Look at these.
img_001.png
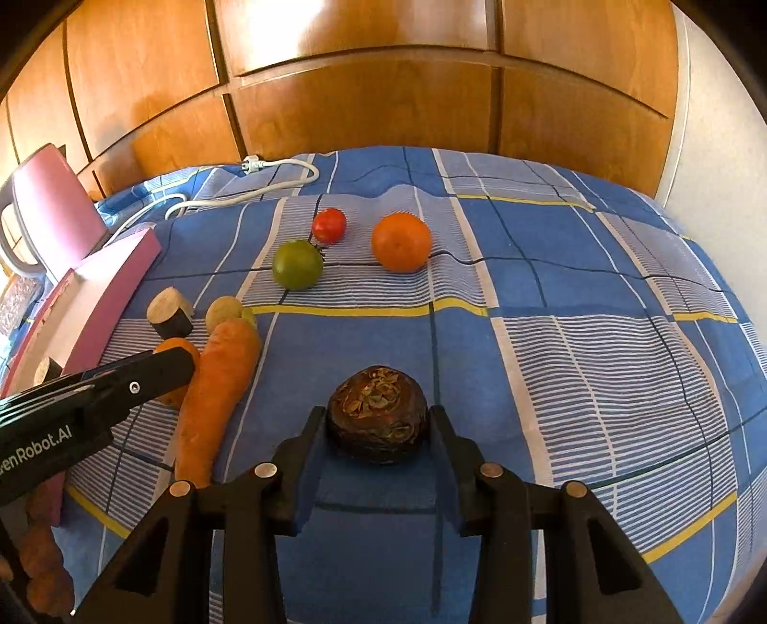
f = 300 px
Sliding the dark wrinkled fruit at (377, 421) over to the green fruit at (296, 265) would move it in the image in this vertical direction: up.
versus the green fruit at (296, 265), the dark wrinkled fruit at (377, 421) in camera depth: closer
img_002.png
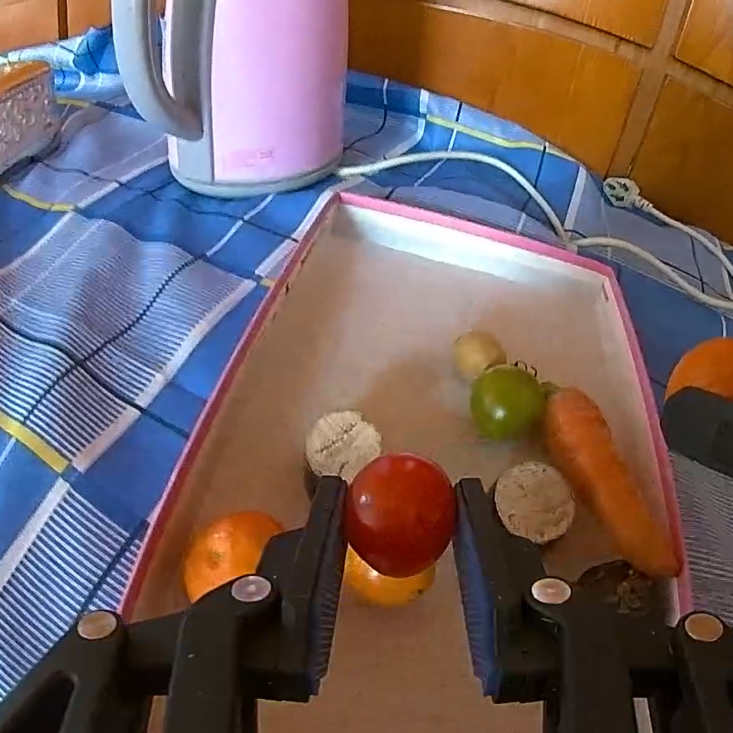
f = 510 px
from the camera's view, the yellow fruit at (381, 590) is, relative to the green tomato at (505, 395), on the left.
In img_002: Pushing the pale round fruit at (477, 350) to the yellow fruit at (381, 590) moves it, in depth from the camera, closer
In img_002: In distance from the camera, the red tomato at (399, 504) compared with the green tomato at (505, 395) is closer.
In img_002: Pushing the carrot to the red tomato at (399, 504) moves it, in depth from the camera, closer
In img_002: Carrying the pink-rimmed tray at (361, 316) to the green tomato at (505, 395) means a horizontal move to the right in the frame.
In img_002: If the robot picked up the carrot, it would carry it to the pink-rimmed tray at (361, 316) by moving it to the left in the frame.
